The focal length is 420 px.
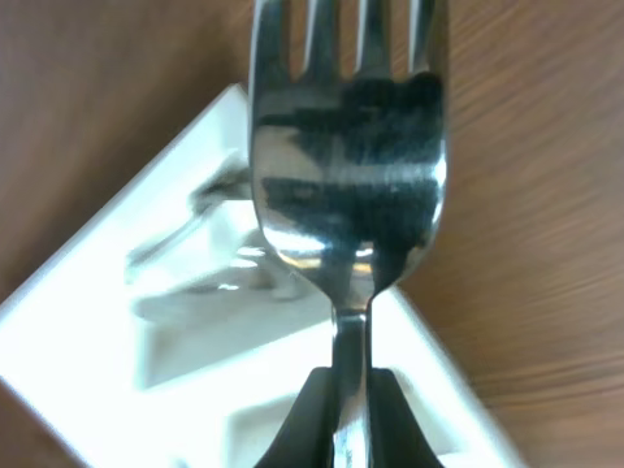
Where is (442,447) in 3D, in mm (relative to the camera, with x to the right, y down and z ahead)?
(71, 116, 223)

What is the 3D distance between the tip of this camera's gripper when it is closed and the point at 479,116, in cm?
14.5

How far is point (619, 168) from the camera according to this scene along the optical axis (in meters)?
0.17

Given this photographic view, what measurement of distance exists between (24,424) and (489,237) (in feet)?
2.35

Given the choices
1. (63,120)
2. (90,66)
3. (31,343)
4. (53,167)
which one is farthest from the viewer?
(31,343)

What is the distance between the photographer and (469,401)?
268 millimetres

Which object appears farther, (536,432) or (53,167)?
(53,167)

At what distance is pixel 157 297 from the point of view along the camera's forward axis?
1.130ft

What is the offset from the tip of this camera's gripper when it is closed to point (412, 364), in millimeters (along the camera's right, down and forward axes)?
(41, 30, 109)

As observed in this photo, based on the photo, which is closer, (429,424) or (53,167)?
(429,424)

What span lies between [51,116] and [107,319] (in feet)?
0.55

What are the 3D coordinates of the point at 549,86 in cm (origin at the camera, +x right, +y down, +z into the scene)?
(10.0, -6.3, 16.9)

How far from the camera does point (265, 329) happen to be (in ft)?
0.92

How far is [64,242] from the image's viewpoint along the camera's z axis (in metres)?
0.38

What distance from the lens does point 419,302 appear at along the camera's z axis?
24.9 centimetres

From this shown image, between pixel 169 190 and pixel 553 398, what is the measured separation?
25.0cm

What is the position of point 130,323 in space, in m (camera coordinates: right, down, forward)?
(-0.152, 0.075, 0.371)

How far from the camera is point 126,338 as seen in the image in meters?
0.38

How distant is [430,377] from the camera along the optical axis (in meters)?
0.20

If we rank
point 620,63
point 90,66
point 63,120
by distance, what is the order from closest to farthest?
1. point 620,63
2. point 90,66
3. point 63,120

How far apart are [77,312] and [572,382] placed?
0.37m

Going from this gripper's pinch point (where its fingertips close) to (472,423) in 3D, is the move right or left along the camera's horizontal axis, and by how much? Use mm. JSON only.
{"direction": "right", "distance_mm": 73}

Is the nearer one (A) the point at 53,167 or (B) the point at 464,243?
(B) the point at 464,243

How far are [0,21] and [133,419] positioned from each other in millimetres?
346

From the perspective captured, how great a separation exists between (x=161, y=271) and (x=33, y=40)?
6.74 inches

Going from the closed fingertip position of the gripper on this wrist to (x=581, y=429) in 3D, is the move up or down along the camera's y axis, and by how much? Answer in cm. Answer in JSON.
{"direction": "down", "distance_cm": 8.4}

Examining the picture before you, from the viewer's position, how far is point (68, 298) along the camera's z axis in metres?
0.33
